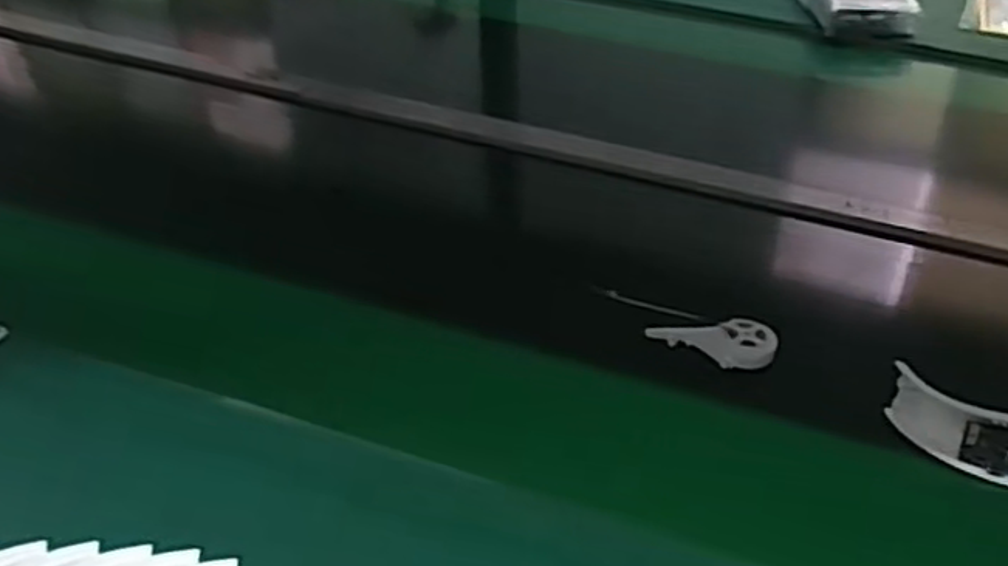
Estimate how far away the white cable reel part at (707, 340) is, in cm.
69.8
